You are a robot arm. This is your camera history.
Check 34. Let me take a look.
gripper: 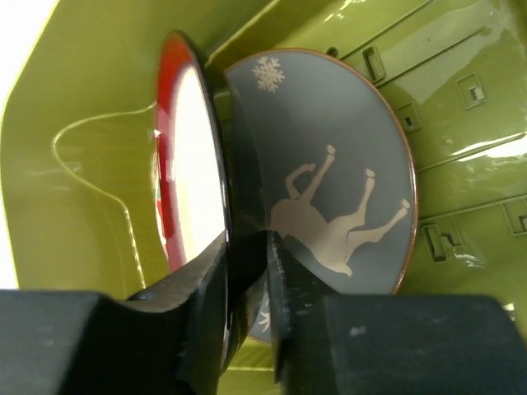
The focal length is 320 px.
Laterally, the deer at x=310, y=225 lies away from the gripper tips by 4 centimetres right.
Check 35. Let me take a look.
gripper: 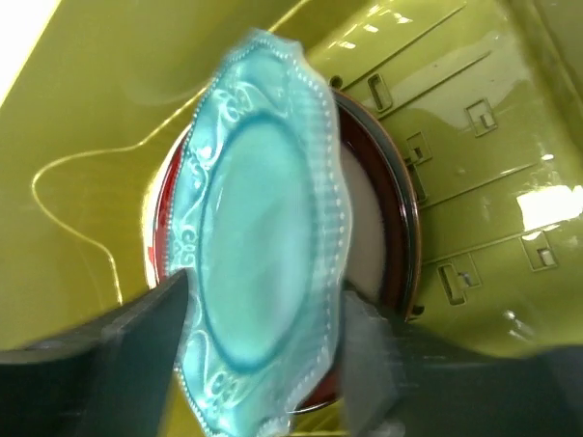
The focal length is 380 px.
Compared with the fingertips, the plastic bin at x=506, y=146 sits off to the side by 12 centimetres right.
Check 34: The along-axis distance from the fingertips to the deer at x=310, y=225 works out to 5 centimetres.
